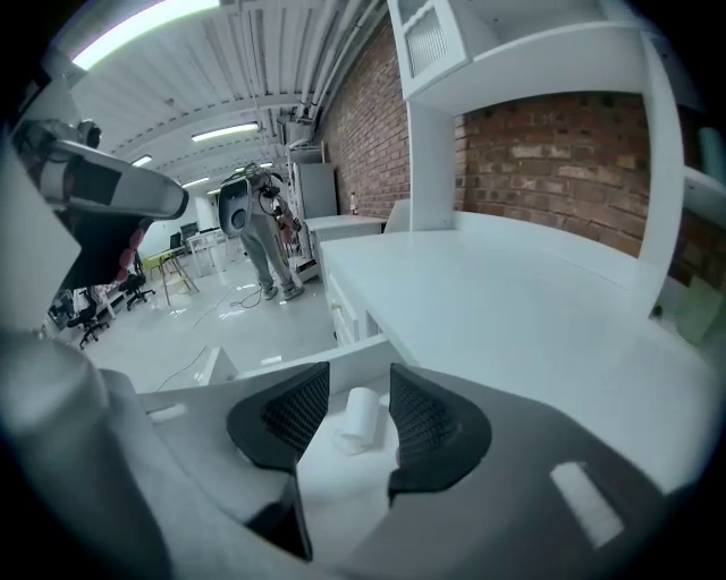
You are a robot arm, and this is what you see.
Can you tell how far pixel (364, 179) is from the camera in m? about 1.53 metres
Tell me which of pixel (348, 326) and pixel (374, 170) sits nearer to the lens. pixel (348, 326)
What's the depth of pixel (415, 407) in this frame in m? about 0.08 metres
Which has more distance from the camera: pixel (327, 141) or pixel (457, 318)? pixel (327, 141)
